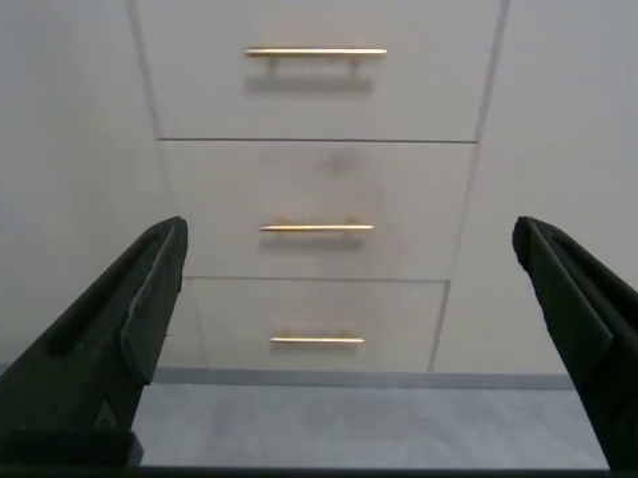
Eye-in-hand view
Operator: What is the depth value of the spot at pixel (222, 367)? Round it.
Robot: 80 cm
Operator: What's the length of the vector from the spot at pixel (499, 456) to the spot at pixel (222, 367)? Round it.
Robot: 54 cm
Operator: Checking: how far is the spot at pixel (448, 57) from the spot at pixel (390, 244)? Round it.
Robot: 27 cm
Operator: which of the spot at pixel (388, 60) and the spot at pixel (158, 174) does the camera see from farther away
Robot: The spot at pixel (158, 174)
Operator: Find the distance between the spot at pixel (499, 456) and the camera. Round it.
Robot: 81 cm
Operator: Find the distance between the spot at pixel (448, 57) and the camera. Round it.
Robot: 51 cm
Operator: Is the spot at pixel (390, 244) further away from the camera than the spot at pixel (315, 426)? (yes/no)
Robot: No
